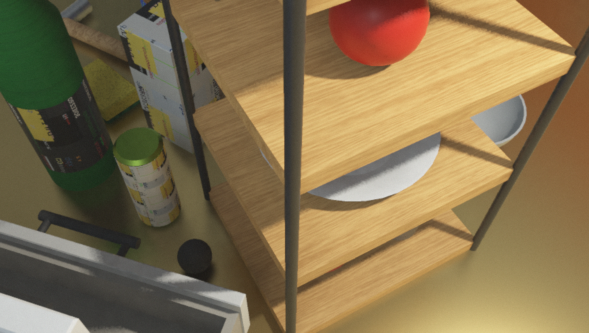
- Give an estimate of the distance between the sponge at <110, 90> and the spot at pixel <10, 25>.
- Looks like 10.4 inches.
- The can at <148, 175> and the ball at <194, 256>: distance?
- Best guess: 4.1 inches.
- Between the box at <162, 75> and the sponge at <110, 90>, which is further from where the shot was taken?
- That's the sponge.
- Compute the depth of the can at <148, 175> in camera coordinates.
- I'd say 23.7 inches.
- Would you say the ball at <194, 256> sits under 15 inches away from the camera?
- no
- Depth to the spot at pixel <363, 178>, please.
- Estimated at 20.8 inches.
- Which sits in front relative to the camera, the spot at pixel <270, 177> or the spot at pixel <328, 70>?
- The spot at pixel <328, 70> is nearer.
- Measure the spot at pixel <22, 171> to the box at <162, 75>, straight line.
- Roughly 9.8 inches.
